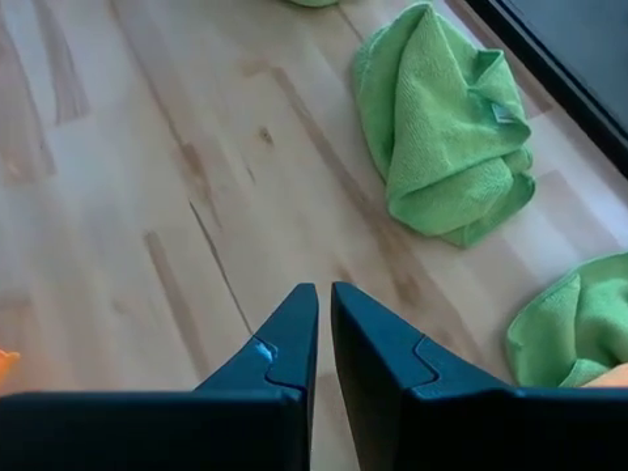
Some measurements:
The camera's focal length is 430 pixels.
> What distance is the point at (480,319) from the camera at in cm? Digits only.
32.6
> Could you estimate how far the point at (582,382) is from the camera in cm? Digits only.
28.8
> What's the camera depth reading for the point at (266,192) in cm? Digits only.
35.0
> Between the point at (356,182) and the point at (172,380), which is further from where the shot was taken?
point at (356,182)
